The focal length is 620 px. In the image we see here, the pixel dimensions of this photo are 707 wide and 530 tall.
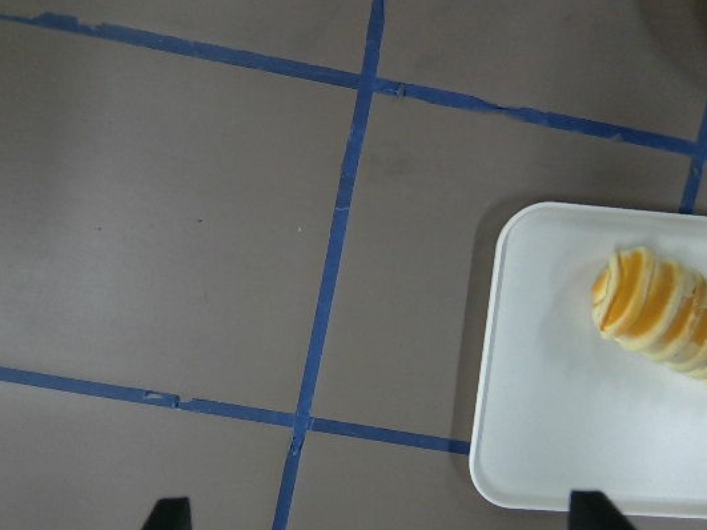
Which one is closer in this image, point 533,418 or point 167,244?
point 167,244

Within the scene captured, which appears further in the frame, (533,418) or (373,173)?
(533,418)

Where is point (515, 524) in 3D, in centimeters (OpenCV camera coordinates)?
(12.1, 19.3, 46.0)

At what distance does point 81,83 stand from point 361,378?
27.2 cm

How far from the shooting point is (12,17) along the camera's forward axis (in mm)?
390

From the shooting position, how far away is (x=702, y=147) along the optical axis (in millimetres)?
439

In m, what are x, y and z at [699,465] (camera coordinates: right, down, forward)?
(0.258, 0.150, 0.465)

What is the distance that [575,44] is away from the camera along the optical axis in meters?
0.423

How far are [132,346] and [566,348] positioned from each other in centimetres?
30.5

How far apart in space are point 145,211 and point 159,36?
0.370 feet

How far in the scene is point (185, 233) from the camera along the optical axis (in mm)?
415

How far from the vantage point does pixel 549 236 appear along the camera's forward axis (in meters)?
0.435

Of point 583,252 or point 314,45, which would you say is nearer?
point 314,45

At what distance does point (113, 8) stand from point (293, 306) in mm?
225

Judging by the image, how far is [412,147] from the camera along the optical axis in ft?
1.384

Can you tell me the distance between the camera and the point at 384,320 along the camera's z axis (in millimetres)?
434

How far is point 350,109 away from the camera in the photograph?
1.363 ft

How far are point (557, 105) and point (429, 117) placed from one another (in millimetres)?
87

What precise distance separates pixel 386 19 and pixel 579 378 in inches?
11.15

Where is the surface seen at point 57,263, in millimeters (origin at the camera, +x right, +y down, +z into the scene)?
(-199, -1, 410)

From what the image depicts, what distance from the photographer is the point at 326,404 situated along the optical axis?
43.7cm
